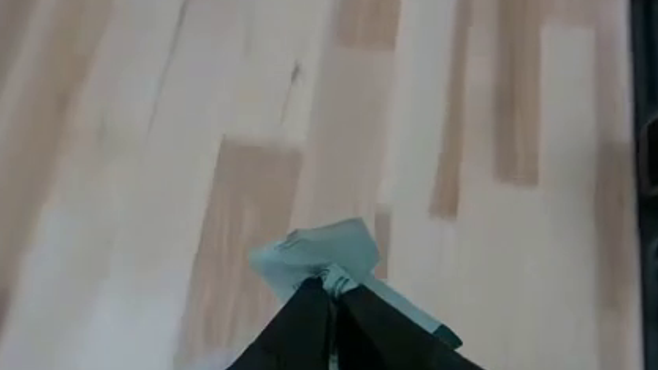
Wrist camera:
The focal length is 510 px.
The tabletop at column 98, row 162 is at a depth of 10.9 inches.
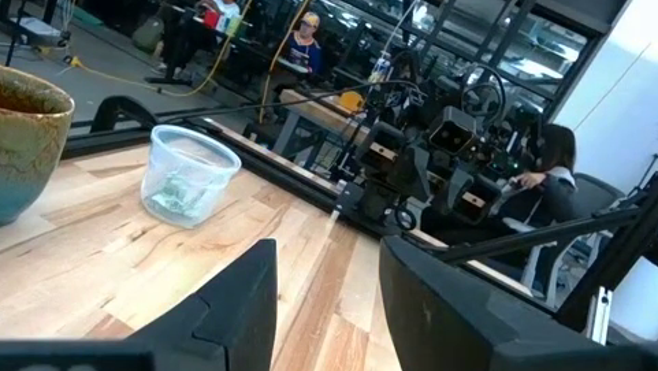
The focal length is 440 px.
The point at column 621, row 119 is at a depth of 148.8 inches.
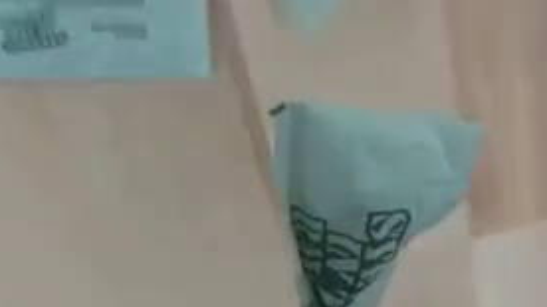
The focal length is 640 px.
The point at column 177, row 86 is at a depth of 5.3 inches.
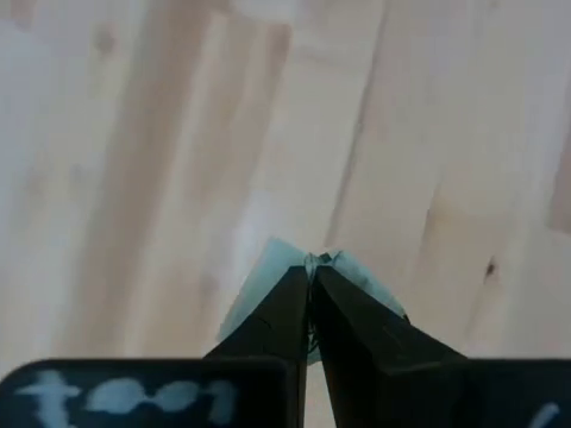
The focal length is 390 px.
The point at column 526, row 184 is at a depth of 7.2 inches.
